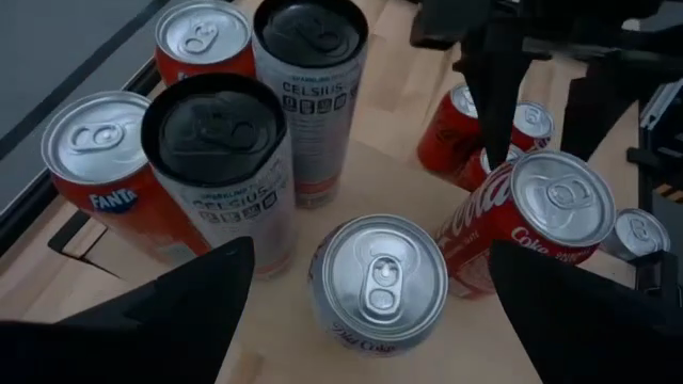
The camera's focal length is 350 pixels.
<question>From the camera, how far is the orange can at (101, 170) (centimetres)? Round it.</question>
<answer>about 16 centimetres</answer>
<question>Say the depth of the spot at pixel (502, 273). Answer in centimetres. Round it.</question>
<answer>about 10 centimetres</answer>
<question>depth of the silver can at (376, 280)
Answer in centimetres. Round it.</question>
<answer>about 15 centimetres</answer>
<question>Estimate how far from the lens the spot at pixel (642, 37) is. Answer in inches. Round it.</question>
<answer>about 8 inches</answer>
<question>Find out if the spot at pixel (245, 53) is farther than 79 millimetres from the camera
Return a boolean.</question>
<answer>true</answer>
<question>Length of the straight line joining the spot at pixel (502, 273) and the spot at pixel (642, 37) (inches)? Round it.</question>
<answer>about 8 inches</answer>
